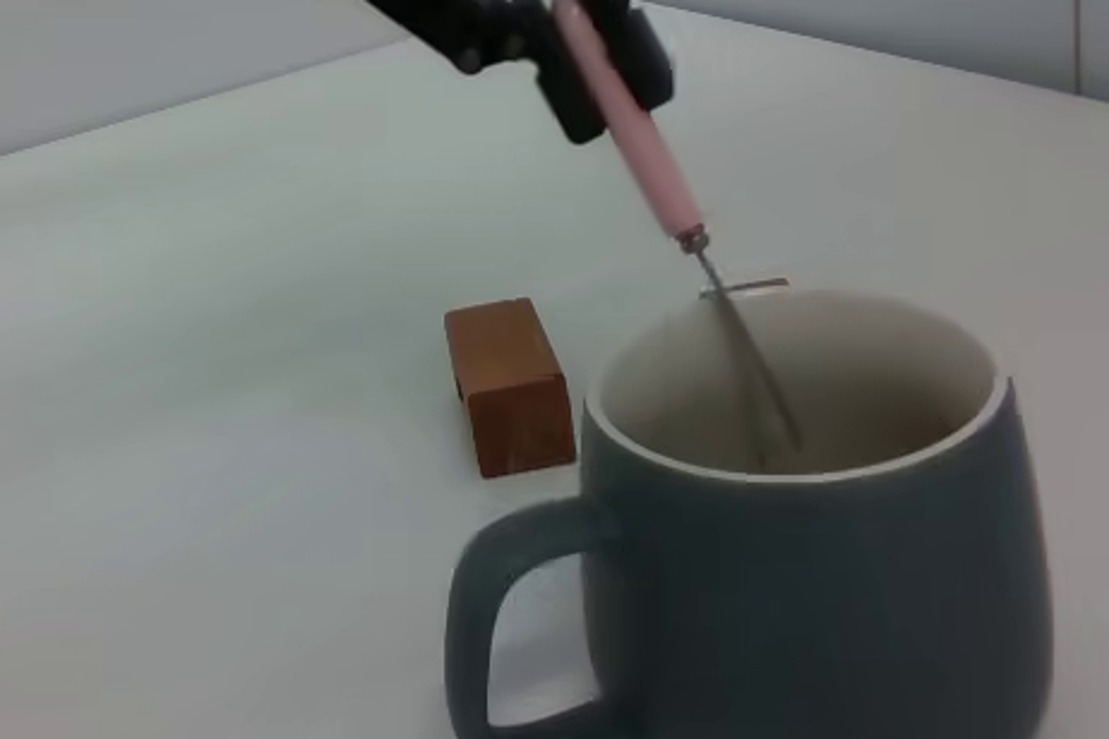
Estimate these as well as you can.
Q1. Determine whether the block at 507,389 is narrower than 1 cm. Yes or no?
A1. no

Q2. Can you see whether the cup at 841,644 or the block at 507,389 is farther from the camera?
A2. the block

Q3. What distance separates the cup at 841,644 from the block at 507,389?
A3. around 16.2 cm

